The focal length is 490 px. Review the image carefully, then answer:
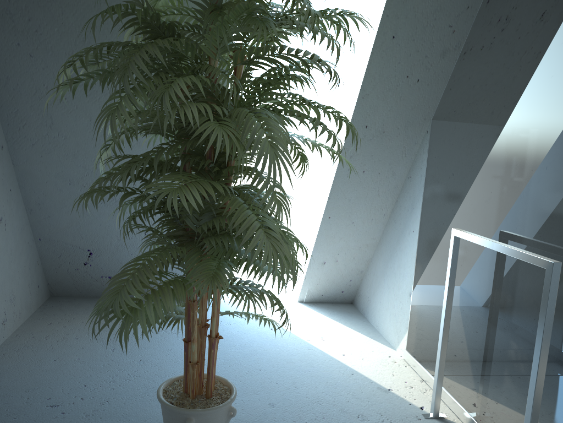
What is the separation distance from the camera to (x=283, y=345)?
2.88 metres

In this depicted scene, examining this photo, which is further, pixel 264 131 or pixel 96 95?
pixel 96 95

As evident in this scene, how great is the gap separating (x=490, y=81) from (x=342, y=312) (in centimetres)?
201

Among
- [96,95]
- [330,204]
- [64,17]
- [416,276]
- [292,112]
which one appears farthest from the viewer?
[330,204]

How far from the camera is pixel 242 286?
1654 mm

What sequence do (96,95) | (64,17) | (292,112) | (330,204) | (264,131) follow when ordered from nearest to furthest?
(264,131)
(292,112)
(64,17)
(96,95)
(330,204)

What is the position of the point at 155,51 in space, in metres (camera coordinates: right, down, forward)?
(-0.35, -0.45, 1.36)

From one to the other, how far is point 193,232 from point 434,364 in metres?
1.52

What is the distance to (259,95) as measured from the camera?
161 cm

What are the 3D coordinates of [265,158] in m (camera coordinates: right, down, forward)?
(-0.04, -0.13, 1.21)

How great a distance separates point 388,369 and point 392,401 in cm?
35

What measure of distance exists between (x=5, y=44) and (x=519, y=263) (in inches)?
92.9

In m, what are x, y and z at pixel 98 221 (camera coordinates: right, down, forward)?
(-1.12, 0.06, 2.98)

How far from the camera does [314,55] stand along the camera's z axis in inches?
55.4

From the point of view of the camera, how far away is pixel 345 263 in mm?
3457

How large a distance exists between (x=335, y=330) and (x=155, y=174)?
6.50 ft

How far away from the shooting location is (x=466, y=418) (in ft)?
7.03

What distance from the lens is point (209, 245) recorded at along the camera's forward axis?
59.6 inches

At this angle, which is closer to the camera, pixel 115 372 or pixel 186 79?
pixel 186 79

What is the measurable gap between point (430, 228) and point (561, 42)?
3.71 ft

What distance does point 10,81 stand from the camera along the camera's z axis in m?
2.30

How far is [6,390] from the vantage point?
84.8 inches

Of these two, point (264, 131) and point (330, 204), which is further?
point (330, 204)
